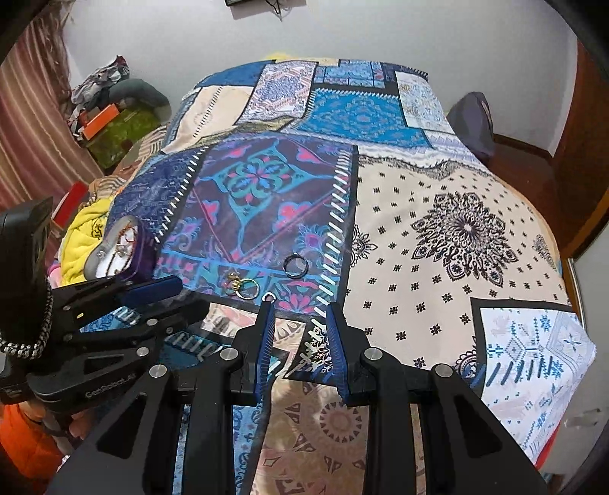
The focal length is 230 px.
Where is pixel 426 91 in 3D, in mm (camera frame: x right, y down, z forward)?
(349, -430, 448)

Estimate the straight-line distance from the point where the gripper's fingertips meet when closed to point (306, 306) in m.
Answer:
0.057

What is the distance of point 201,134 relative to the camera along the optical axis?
49.8 cm

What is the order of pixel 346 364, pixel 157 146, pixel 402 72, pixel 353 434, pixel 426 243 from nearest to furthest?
pixel 346 364 < pixel 353 434 < pixel 426 243 < pixel 402 72 < pixel 157 146

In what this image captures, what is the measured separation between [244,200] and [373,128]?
1.071 feet

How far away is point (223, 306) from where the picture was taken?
19.2 cm

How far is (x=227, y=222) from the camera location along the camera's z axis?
23.2cm

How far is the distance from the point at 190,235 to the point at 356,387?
0.742 feet

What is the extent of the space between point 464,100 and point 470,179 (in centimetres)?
133.5

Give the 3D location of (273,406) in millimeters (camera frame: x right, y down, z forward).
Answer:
(-16, 108, 139)

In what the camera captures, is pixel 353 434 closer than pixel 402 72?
Yes

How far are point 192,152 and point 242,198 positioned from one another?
151 millimetres

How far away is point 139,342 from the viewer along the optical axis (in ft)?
0.341

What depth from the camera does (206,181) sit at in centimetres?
26.3

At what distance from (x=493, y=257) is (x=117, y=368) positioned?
0.811ft

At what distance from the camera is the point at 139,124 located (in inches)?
46.91

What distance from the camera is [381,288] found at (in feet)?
0.547

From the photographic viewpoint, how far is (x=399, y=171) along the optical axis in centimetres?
22.6

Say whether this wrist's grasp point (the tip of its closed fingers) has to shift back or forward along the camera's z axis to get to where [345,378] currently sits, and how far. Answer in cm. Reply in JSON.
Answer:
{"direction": "back", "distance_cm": 5.8}

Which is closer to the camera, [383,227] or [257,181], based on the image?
[383,227]

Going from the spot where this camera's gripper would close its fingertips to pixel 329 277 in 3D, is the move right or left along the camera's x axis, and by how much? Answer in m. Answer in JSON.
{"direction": "right", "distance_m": 0.027}

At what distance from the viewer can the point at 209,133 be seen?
0.492m

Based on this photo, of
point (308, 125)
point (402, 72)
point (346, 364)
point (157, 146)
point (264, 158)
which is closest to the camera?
point (346, 364)

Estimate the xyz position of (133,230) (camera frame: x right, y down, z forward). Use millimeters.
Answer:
(-183, -24, 218)

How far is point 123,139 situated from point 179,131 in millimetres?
1126

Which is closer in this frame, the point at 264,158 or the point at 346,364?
the point at 346,364

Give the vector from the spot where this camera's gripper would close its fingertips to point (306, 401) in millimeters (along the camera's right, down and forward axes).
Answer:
(5, 61, 2)
